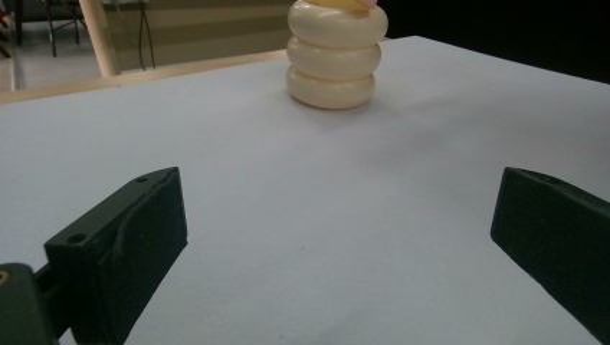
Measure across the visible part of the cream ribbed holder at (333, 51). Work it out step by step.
True size ≈ 10.0 cm
Edges: (286, 51), (381, 60)
Size in pixels = √((381 - 286)² + (60 - 51)²) = 95 px
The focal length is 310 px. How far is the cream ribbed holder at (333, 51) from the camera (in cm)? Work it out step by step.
Distance = focal length · true size / size in pixels = 310 · 10.0 / 95 = 32.6 cm
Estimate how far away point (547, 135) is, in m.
0.326
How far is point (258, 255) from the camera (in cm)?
17.8
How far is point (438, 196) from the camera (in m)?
0.232
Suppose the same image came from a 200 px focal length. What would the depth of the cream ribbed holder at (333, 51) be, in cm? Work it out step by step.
Distance = focal length · true size / size in pixels = 200 · 10.0 / 95 = 21.1 cm
